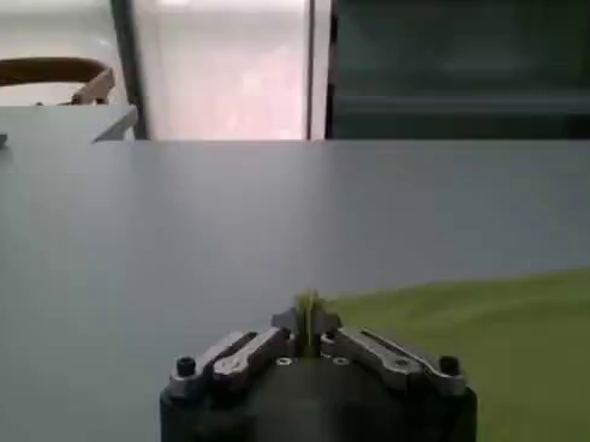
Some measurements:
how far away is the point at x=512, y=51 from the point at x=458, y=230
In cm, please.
133.2 cm

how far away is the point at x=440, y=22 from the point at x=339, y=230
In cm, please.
125.8 cm

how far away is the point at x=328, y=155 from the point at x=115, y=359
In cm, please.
28.8 cm

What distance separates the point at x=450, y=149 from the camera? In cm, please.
43.0 cm

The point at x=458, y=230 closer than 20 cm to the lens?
no

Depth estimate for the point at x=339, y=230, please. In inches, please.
11.5 in

